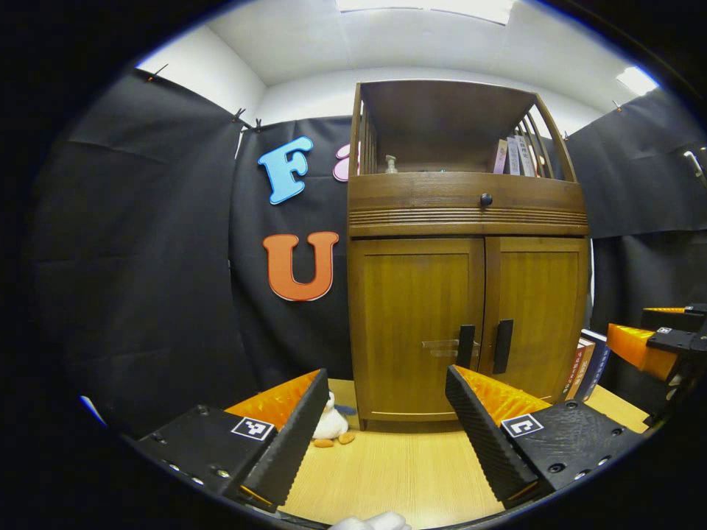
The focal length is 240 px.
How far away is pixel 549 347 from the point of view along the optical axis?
35.5 cm

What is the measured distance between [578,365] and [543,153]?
0.678m

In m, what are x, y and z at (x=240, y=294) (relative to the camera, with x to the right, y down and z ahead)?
(-0.482, 0.138, 0.909)

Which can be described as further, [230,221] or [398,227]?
[230,221]

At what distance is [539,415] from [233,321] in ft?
3.111

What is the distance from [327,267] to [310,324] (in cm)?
26.5

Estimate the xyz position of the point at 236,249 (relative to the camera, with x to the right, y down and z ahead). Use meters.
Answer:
(-0.482, -0.074, 0.883)

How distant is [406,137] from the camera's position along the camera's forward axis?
75.4 centimetres

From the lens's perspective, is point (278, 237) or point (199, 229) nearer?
point (199, 229)

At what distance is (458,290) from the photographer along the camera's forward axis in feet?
1.333

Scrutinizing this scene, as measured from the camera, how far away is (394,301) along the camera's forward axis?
17.19 inches

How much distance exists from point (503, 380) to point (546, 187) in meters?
0.496

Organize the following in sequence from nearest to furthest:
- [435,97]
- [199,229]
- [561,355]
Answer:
[561,355] < [435,97] < [199,229]

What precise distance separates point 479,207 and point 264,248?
79.4cm

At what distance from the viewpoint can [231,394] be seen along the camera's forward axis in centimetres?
70.0

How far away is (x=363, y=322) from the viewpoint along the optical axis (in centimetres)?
45.2

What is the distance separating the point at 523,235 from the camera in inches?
14.45

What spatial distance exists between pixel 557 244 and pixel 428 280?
11.64 inches

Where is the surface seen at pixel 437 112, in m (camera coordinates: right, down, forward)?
(0.250, -0.574, 0.585)

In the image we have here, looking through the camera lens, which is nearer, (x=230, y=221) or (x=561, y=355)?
(x=561, y=355)

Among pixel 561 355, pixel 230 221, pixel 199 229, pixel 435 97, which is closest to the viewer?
pixel 561 355

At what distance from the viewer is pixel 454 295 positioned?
1.340 feet

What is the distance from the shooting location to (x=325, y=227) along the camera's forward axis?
2.955 ft
